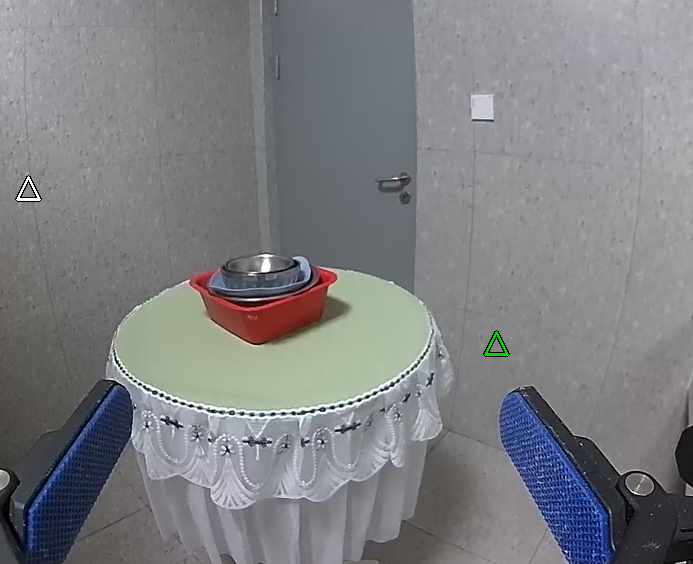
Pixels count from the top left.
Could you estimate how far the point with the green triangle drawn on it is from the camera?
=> Around 1.66 metres.
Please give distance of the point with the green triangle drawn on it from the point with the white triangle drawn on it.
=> Approximately 1.91 metres.
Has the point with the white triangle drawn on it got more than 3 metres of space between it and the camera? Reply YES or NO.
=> NO
